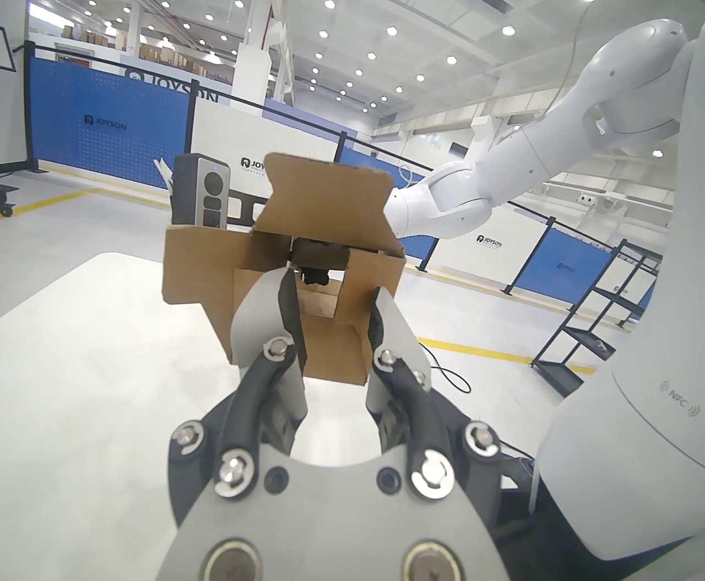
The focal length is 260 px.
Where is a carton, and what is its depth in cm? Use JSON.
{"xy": [331, 204], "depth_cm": 9.2}
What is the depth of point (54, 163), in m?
2.396
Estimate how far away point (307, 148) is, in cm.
263.2
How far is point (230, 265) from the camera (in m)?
0.127
